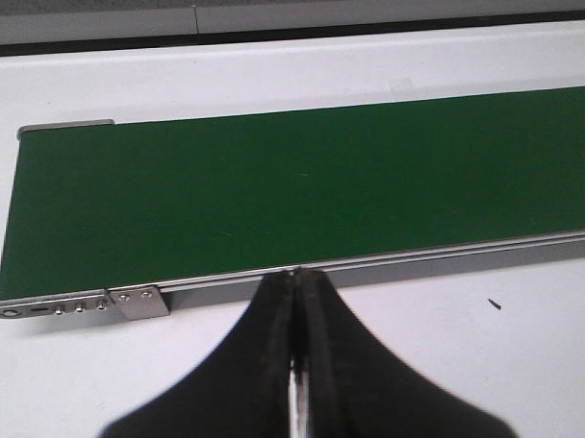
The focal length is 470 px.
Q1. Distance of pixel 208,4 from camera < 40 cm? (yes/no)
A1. No.

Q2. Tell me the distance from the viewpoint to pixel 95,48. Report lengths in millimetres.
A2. 536 mm.

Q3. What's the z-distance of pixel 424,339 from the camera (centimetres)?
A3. 40.8 cm.

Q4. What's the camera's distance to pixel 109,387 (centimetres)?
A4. 37.5 cm.

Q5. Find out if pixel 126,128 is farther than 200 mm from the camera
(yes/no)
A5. Yes.

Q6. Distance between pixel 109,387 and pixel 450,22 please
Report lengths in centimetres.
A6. 55.6 cm.

